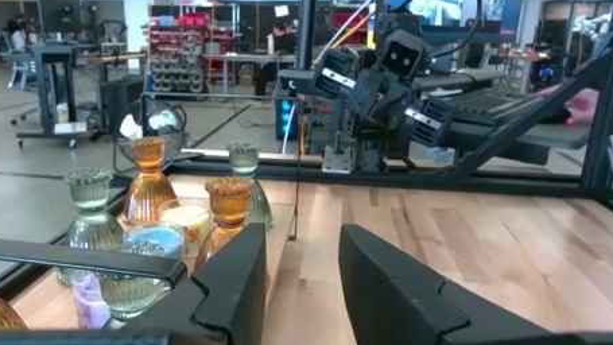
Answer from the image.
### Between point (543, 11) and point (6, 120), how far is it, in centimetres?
418.7cm

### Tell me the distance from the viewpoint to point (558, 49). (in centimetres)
Somewhere near 316.8cm.

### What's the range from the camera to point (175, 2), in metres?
It's roughly 3.555m from the lens.

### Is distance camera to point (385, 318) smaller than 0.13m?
Yes.

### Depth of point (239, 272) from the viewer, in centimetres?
Estimated at 7.6cm.

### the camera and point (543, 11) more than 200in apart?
No.

